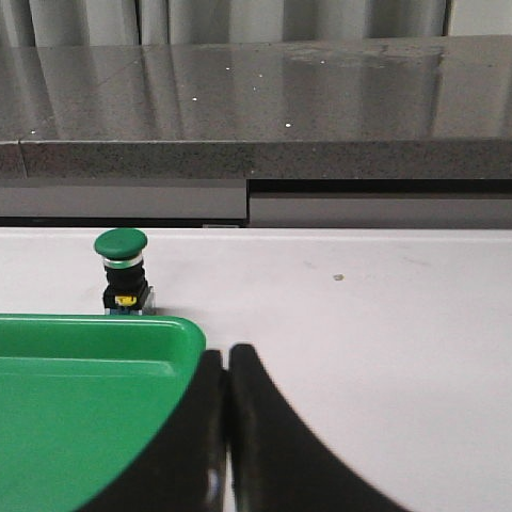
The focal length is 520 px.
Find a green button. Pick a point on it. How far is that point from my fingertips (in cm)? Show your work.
Where the fingertips would meet: at (236, 387), depth ≈ 11.7 cm
Green button: at (117, 244), depth ≈ 37.5 cm
Ahead = object depth - fingertip depth = 37.5 - 11.7 = 25.8 cm
Right of the fingertips ≈ -7.8 cm
Down from the fingertips ≈ -3.1 cm
Total distance = √(ahead² + right² + down²) = √(25.8² + (-7.8)² + (-3.1)²) = 27.1 cm
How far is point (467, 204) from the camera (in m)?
0.527
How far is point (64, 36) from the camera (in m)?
0.998
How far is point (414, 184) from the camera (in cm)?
52.7
